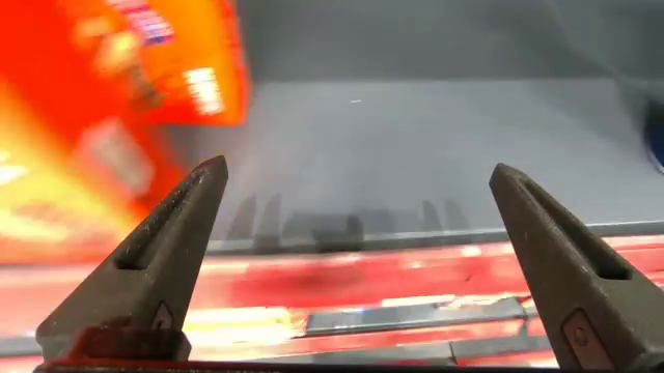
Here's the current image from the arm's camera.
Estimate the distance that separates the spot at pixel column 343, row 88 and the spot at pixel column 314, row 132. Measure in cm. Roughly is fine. Looks like 5 cm.
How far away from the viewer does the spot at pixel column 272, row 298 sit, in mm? Close to 204 mm.
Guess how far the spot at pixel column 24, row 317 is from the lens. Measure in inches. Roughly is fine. That's 8 in.
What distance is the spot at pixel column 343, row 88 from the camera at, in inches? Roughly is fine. Estimated at 10 in.
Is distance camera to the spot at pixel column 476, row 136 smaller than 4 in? nope
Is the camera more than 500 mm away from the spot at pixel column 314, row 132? nope
